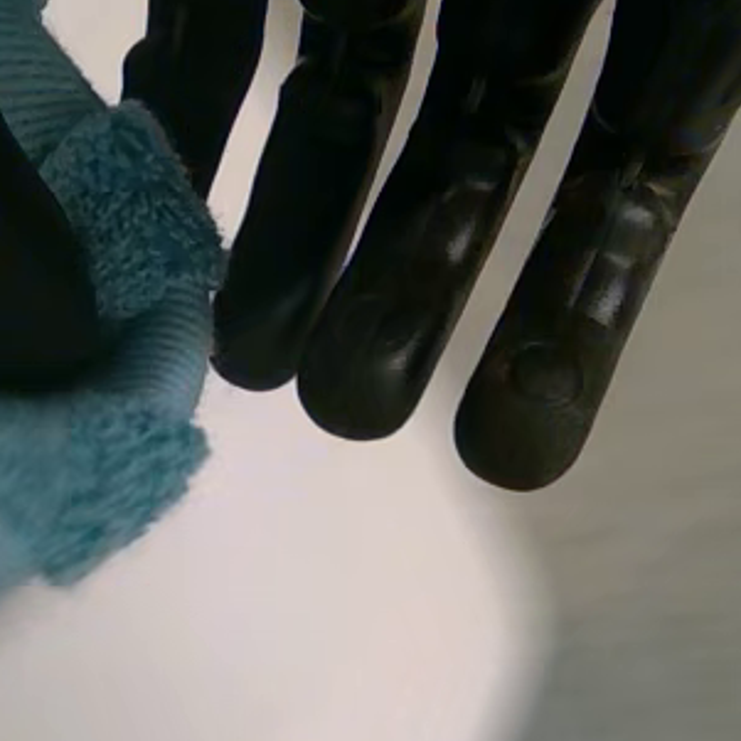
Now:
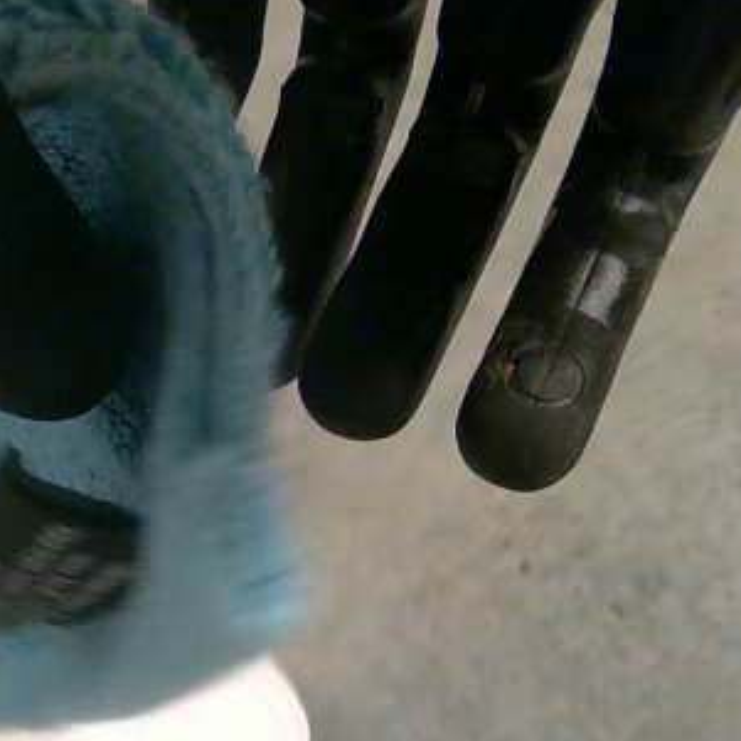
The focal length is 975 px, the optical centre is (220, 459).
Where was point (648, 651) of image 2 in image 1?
out of view
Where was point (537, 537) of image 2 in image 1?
out of view
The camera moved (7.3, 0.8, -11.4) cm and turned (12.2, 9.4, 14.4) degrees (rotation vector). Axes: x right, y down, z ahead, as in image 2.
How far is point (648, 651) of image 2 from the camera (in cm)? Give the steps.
In image 1: out of view, so can't triangulate
Estimated depth ≈ 71.4 cm
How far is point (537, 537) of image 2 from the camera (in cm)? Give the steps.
In image 1: out of view, so can't triangulate
Estimated depth ≈ 71.0 cm
